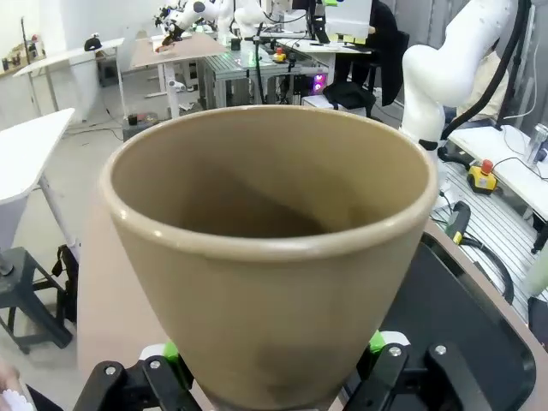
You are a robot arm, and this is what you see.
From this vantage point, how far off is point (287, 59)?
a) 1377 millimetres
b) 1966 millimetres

b

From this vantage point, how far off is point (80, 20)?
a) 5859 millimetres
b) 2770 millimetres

b

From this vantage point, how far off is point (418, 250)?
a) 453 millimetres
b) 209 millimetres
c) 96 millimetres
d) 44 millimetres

a

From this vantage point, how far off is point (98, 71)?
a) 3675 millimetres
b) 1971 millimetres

a

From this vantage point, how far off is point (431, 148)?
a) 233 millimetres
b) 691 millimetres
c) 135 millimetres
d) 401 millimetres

b

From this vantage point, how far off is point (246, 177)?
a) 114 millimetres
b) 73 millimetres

a

